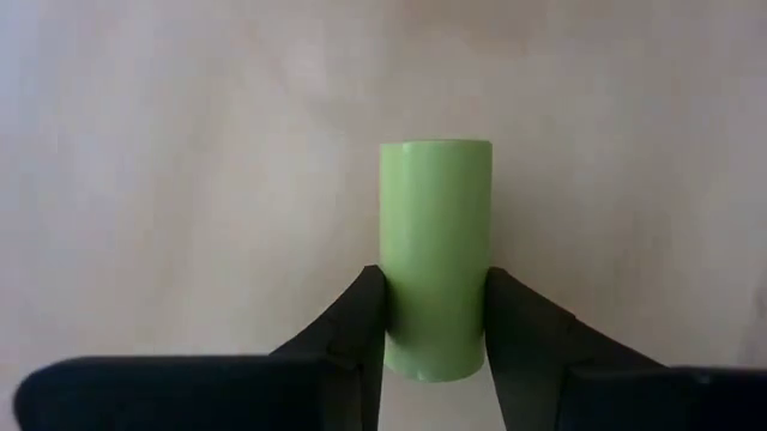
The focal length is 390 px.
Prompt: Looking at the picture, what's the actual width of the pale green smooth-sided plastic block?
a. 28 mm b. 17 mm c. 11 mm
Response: a

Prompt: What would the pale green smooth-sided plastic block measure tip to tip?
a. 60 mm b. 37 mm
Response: a

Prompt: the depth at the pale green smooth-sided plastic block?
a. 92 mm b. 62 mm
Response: a

